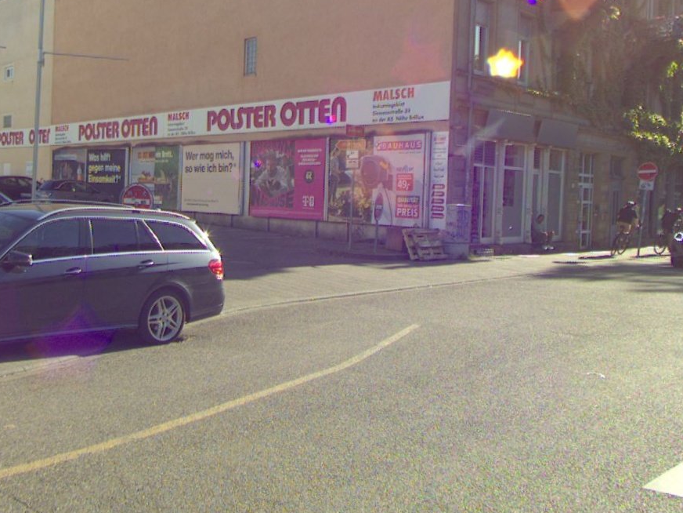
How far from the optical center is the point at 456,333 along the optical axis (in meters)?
9.96

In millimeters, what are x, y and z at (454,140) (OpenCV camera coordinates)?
(2952, -3028, 21990)

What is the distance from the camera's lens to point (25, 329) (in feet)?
24.3

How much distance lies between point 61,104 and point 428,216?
76.4ft

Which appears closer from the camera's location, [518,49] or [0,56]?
[518,49]

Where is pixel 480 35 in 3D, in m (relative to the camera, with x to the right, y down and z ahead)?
(3.94, -6.20, 23.68)

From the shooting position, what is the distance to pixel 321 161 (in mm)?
25040

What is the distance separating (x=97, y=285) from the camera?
8.00 metres

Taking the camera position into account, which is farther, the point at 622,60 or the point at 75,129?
the point at 75,129

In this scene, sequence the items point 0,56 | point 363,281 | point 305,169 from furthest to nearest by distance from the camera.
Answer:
1. point 0,56
2. point 305,169
3. point 363,281

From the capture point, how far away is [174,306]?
8.96m

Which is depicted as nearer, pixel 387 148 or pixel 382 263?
pixel 382 263

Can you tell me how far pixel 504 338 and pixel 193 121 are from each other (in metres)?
22.2

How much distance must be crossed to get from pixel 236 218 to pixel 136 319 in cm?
1997

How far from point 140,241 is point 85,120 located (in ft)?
97.3

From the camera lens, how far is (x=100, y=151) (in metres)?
34.5

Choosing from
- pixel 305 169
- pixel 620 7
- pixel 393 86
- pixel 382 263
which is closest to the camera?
pixel 382 263

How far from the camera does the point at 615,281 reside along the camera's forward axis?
17.6m

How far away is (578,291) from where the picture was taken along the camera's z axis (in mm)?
15362

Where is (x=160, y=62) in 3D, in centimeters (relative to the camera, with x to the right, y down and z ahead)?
(-745, -776, 3127)

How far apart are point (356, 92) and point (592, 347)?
15884mm

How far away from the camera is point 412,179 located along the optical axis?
22664 millimetres

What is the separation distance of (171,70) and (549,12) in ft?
46.2
